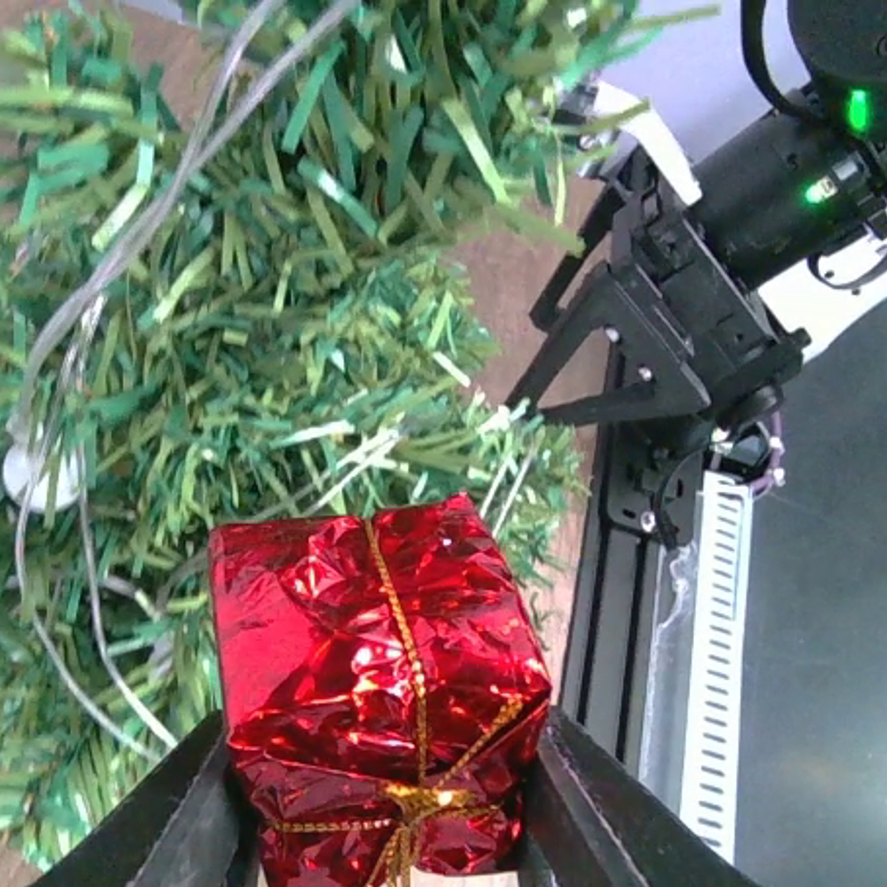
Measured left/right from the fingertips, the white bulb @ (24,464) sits 3 inches to the left.
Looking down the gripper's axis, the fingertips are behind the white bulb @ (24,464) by 2 inches.
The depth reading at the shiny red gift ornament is 3 inches.
